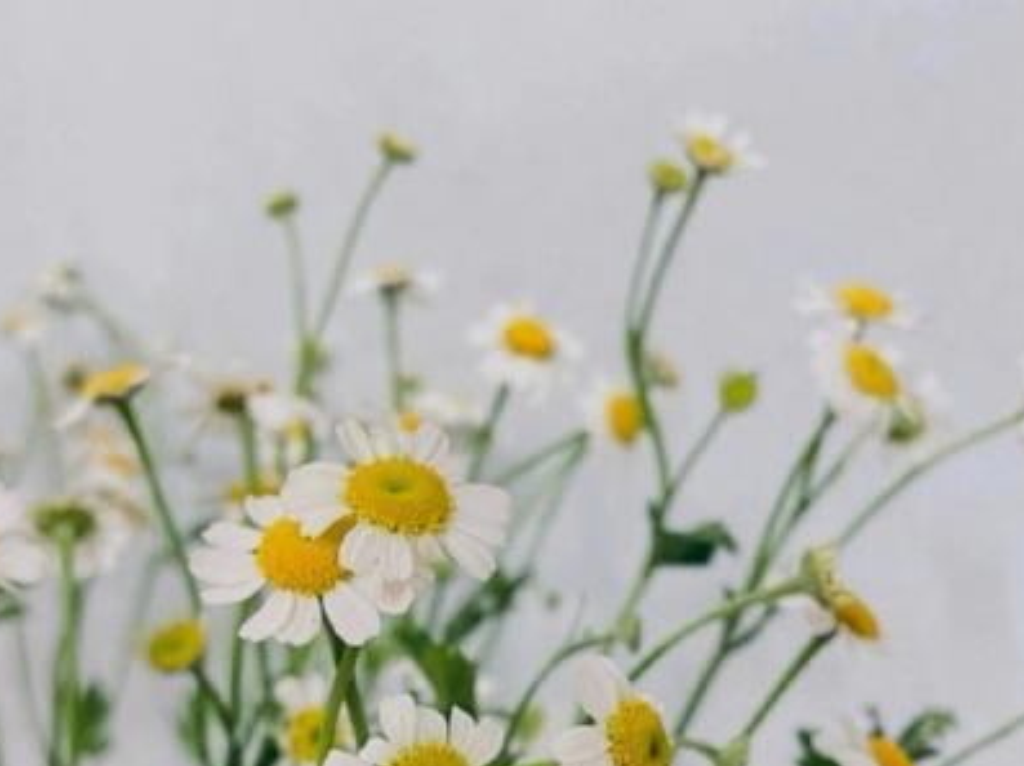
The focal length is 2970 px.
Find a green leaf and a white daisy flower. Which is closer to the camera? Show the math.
Green leaf: at (689, 542), depth ≈ 31.6 cm
White daisy flower: at (401, 504), depth ≈ 25.7 cm
Compare the depths: 25.7 < 31.6
Closer: white daisy flower
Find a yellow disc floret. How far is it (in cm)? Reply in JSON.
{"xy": [401, 496], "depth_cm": 25.7}
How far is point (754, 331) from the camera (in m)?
0.428
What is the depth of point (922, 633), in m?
0.418
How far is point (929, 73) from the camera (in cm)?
40.1
